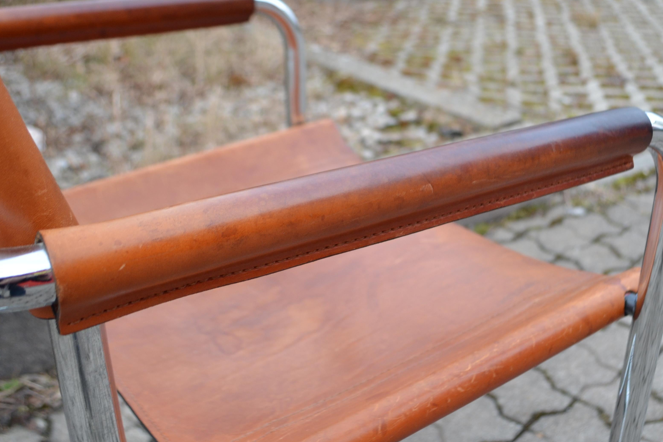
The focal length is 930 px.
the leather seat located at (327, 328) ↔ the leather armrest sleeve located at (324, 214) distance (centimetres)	22
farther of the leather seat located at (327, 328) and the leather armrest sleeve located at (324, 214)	leather seat
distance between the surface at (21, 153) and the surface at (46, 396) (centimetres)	50
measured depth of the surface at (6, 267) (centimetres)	41
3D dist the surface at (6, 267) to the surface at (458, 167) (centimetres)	23
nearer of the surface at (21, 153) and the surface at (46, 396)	surface at (21, 153)
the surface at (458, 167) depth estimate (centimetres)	50
